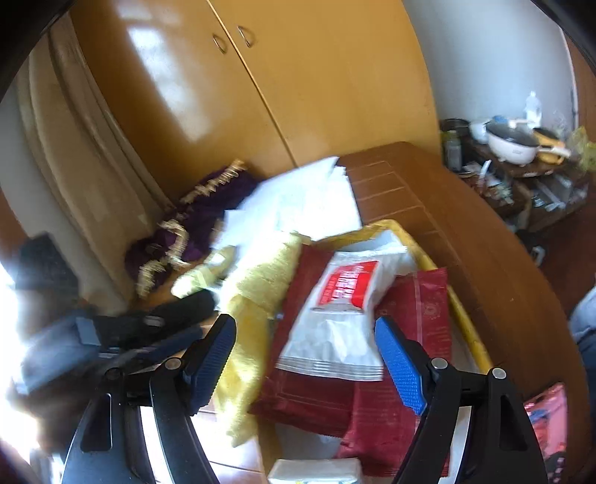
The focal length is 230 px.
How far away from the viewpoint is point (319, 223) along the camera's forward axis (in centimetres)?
37.1

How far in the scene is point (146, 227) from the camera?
512 mm

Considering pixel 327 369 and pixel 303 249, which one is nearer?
pixel 327 369

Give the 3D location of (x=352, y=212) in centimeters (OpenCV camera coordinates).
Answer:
(7.9, -7.0, 35.8)

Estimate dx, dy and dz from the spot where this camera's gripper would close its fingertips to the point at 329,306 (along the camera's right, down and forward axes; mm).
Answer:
(18, 0, 32)

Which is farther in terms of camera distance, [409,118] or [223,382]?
[409,118]

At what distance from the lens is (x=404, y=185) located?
36.4cm

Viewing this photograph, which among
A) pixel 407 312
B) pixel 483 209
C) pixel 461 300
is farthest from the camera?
pixel 483 209

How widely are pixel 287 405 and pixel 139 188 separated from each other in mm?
656

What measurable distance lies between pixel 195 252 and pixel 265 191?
0.23 m

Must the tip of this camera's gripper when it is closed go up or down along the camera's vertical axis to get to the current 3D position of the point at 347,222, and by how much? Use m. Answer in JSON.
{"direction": "up", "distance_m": 0.088}

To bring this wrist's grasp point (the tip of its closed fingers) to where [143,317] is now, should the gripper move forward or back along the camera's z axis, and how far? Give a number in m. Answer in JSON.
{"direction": "back", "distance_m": 0.047}

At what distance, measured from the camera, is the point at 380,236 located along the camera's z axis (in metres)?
0.26

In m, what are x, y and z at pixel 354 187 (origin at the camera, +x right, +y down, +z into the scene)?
(0.097, -0.131, 0.414)

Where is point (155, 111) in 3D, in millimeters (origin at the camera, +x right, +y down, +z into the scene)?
(-400, -389, 429)

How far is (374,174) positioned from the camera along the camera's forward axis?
423 mm

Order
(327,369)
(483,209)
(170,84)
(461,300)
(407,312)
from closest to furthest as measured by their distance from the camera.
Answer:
(327,369), (407,312), (461,300), (483,209), (170,84)

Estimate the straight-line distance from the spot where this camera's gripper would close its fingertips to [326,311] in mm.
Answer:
34

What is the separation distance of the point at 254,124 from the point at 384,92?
0.34 meters

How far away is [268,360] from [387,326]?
10.0 centimetres

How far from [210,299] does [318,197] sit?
1.160 ft

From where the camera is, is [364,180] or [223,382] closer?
[223,382]

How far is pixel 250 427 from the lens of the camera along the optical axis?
0.13 metres

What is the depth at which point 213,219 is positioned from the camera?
0.49 m

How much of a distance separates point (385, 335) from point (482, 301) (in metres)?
0.17

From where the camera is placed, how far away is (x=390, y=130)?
0.50m

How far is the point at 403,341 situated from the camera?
8.5cm
